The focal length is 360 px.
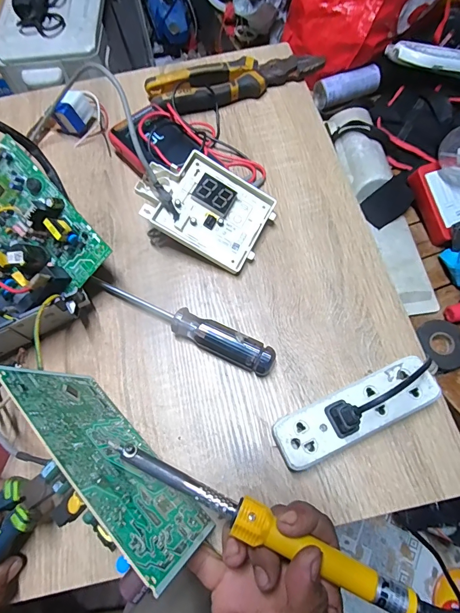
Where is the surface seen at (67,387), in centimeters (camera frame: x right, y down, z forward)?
(-13.2, 6.6, 29.4)

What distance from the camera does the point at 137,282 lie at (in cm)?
38.8

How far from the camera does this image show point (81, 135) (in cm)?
46.5

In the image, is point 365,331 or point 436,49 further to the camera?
point 436,49

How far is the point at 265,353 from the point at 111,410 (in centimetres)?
14.7

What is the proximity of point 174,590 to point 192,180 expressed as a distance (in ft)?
1.511

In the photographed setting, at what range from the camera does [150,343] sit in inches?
14.31

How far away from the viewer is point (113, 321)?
37.2 centimetres

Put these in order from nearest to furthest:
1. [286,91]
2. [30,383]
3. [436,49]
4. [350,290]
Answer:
[30,383] → [350,290] → [286,91] → [436,49]

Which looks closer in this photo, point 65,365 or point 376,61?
point 65,365

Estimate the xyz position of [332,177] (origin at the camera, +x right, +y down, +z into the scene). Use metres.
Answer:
(0.121, -0.153, 0.427)

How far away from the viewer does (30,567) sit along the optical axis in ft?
0.964

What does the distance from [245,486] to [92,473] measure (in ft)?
0.452

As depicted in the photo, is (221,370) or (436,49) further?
(436,49)

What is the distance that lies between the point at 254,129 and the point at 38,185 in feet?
0.882

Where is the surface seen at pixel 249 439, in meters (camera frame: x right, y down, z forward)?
(0.017, 0.119, 0.323)

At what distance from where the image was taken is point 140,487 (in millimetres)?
257

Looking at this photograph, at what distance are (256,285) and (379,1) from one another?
2.629 feet

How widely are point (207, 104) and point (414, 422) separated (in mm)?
433

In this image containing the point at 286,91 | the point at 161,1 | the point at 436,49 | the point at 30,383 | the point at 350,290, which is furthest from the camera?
the point at 161,1

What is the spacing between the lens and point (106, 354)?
36.0cm

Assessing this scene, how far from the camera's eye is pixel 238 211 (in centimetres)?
39.1

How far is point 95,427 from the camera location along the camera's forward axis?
0.277 meters
